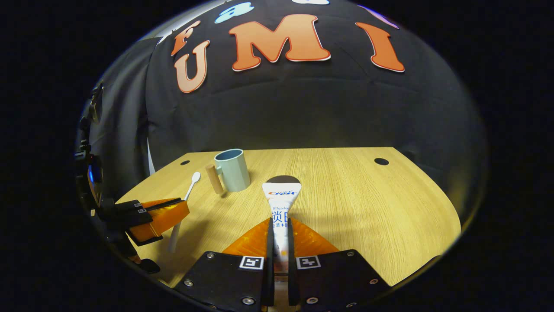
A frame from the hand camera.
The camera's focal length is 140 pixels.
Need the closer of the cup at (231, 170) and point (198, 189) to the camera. the cup at (231, 170)
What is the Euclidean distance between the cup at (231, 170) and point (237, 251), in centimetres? 25.8 centimetres
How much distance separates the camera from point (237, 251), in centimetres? 7.4 centimetres
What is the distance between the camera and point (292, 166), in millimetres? 425 millimetres
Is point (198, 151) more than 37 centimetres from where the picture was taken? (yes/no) yes
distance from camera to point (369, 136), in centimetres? 44.1 centimetres
